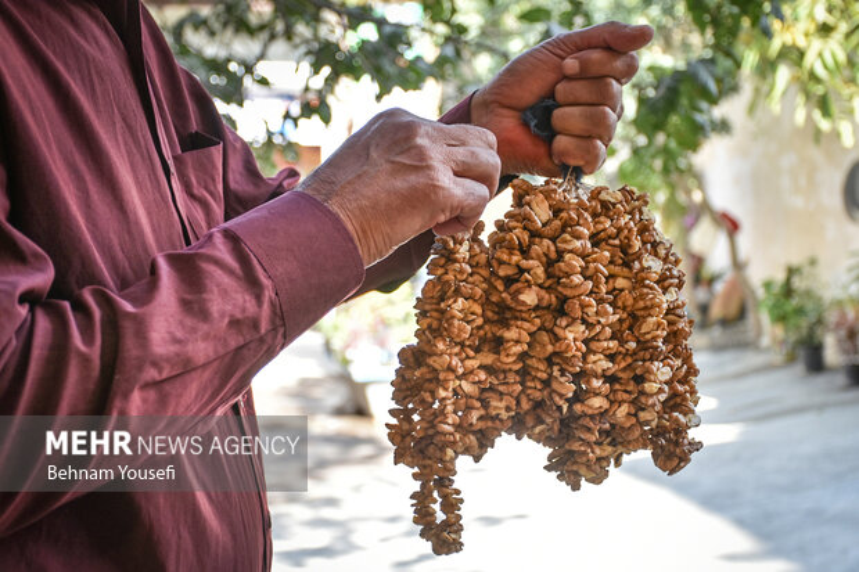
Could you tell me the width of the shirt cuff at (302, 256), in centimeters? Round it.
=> 6 centimeters
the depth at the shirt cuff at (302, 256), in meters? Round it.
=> 0.85 meters
